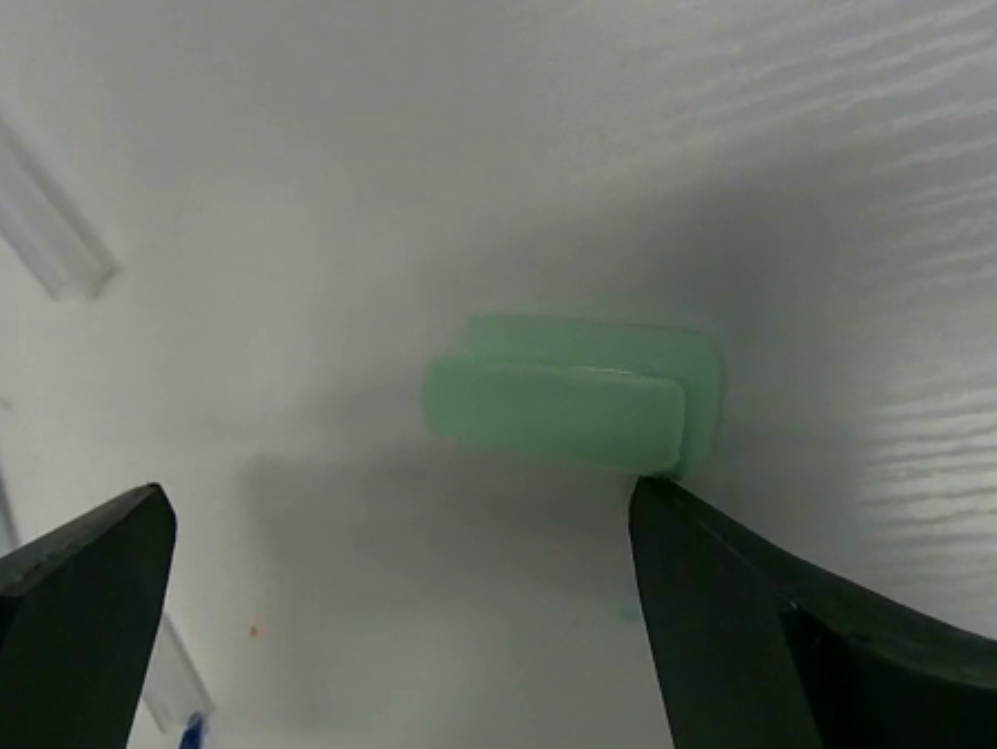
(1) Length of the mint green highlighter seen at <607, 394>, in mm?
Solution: It's about 52 mm long.
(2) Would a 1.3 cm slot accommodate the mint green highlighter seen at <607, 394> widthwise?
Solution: No
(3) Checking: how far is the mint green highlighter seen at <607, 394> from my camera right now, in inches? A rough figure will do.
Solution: Roughly 6 in.
